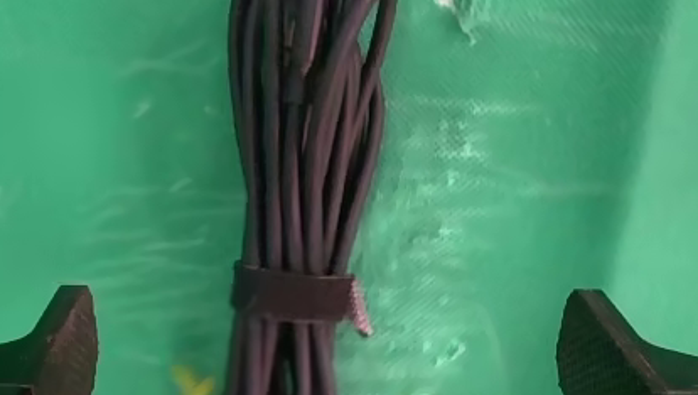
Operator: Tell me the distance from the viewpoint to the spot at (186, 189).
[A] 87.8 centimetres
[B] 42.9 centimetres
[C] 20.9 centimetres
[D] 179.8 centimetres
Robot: C
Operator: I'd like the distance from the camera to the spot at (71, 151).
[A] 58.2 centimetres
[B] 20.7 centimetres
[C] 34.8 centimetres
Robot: B
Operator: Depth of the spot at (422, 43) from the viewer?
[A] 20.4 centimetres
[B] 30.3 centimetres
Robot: A
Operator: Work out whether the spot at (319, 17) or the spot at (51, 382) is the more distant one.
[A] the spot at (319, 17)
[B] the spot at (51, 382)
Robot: A
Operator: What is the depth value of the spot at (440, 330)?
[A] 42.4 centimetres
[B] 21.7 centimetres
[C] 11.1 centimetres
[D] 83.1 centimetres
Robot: B
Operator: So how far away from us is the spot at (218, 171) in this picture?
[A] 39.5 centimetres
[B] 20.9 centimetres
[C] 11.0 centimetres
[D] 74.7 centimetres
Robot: B
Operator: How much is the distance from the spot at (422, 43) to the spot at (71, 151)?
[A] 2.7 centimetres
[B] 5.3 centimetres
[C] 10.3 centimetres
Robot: C
